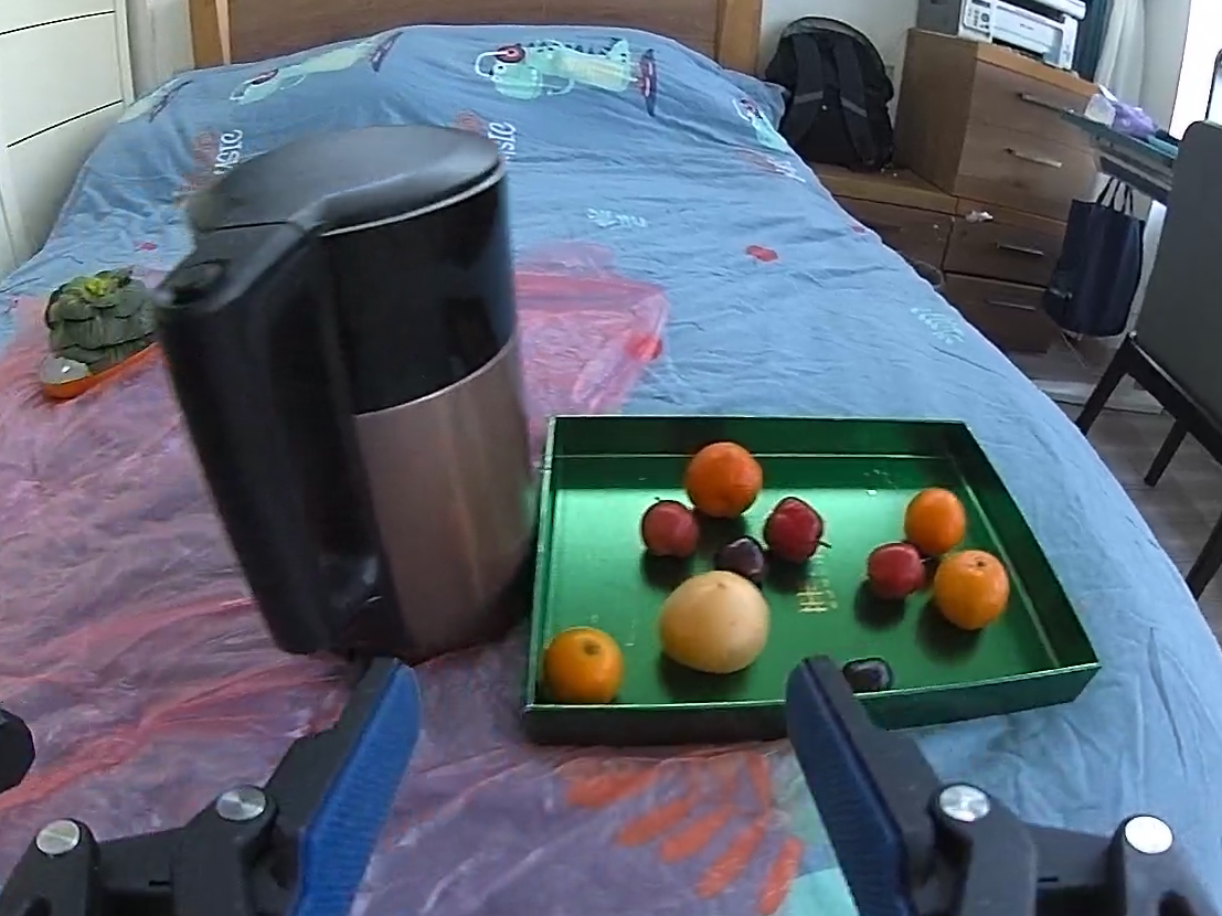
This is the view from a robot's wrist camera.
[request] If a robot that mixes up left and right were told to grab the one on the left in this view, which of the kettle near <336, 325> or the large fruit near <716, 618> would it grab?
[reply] the large fruit
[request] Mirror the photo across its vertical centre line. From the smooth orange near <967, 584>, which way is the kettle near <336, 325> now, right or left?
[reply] right
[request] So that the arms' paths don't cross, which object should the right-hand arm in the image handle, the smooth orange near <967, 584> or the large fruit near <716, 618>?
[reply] the smooth orange
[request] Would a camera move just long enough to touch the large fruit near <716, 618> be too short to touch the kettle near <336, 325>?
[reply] no
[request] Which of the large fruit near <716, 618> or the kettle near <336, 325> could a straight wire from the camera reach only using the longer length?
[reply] the large fruit
